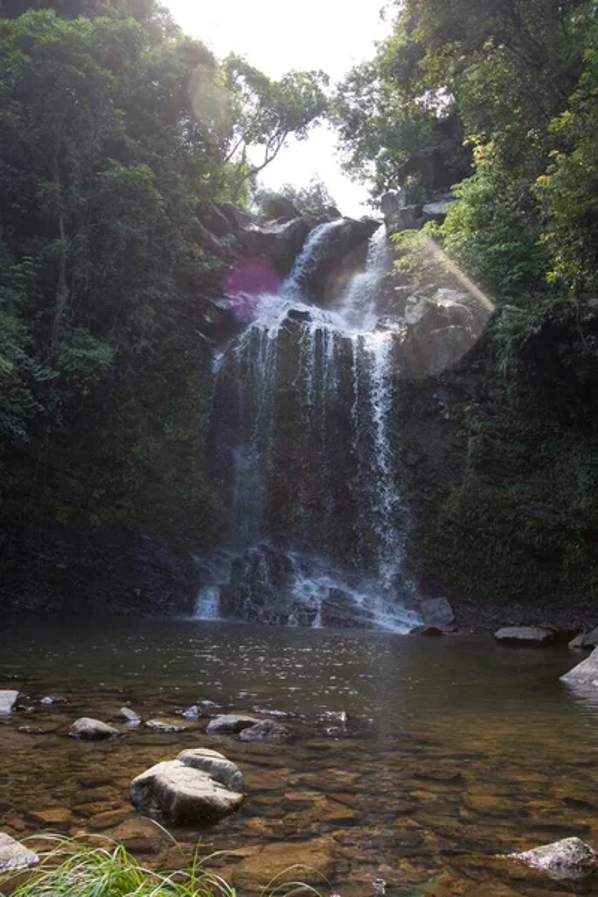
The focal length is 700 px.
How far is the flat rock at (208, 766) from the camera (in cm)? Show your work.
Edges: (180, 752), (243, 788)
True size ≈ 42.1 cm
Size in pixels = √((243 − 180)² + (788 − 752)²) = 73 px
Distance = focal length × true size ÷ size in pixels = 700 × 42.1 ÷ 73 = 403.7 cm
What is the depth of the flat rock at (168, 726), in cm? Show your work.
Edges: (143, 723), (186, 730)
True size ≈ 33.2 cm
Size in pixels = √((186 − 143)² + (730 − 723)²) = 44 px
Distance = focal length × true size ÷ size in pixels = 700 × 33.2 ÷ 44 = 528.2 cm
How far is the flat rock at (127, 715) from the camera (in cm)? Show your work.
Edges: (117, 710), (140, 723)
True size ≈ 21.3 cm
Size in pixels = √((140 − 117)² + (723 − 710)²) = 26 px
Distance = focal length × true size ÷ size in pixels = 700 × 21.3 ÷ 26 = 573.5 cm
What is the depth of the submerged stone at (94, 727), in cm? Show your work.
Edges: (71, 725), (120, 734)
True size ≈ 36.3 cm
Size in pixels = √((120 − 71)² + (734 − 725)²) = 50 px
Distance = focal length × true size ÷ size in pixels = 700 × 36.3 ÷ 50 = 508.2 cm
